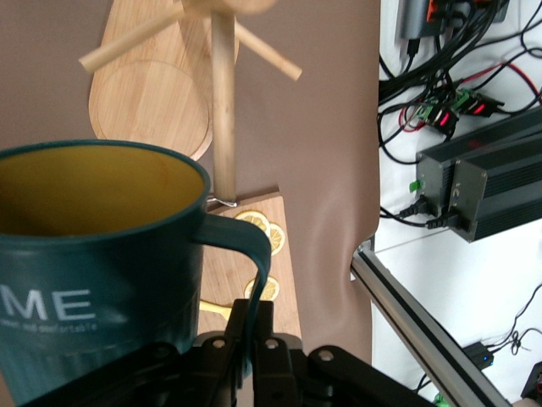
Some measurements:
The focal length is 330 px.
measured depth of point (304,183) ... 47.5 cm
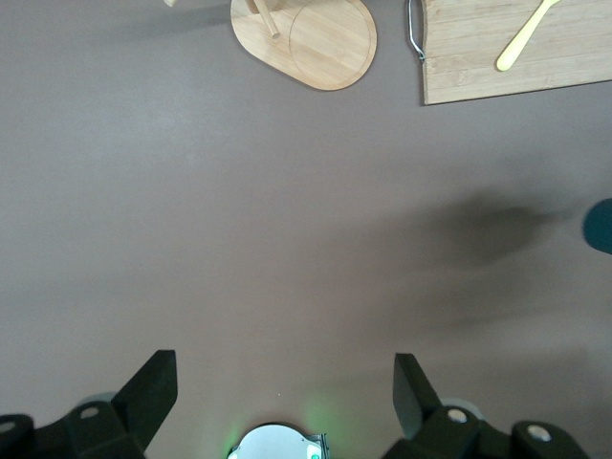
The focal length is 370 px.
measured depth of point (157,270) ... 63.7 cm
